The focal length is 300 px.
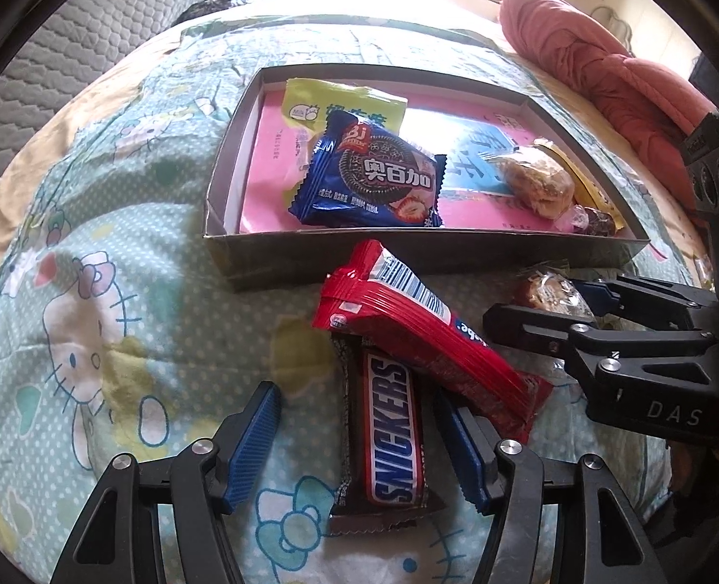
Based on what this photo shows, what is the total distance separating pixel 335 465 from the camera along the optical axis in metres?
0.097

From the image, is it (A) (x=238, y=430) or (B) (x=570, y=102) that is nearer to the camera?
(A) (x=238, y=430)

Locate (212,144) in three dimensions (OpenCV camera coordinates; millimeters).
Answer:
(-108, -111, 182)

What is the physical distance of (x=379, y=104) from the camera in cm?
15.9

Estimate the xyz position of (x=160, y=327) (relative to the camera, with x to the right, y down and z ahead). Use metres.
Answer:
(-0.083, 0.013, 0.103)

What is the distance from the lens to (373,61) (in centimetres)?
30.6

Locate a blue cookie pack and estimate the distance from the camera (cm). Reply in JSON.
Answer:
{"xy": [372, 178], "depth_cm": 12.1}

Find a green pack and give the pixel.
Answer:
[343,105]

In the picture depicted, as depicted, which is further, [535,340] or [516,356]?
[516,356]

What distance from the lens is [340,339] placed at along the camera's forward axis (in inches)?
4.75

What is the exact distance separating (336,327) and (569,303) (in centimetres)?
10.7

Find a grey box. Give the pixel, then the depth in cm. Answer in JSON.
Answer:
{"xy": [415, 257], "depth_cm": 13.1}

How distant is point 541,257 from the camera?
0.482ft

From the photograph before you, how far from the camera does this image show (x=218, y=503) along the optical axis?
0.056 meters

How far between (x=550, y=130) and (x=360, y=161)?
10.50 inches

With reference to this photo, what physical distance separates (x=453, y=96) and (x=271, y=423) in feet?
1.096

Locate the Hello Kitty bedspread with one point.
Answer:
(101,318)

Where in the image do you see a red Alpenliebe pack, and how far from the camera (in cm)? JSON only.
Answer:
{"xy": [425, 337], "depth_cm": 9.4}

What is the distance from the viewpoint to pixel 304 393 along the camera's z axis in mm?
109

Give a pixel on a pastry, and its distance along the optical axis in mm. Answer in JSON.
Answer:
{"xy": [536, 183], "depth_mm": 163}

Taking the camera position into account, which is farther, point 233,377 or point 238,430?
point 233,377

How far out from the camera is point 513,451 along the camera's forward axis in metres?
0.068

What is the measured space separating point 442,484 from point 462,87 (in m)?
0.345
